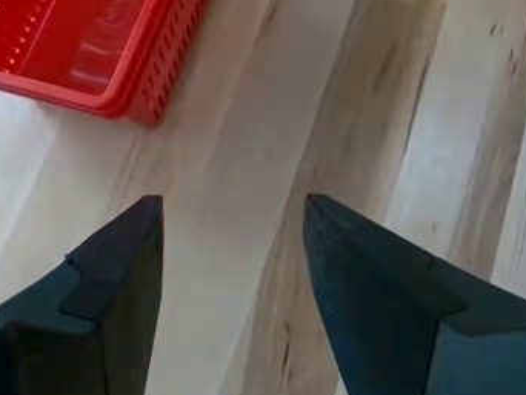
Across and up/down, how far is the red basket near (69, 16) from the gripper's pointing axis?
left 8.5 centimetres / up 2.0 centimetres
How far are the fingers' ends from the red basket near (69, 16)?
22.2 centimetres
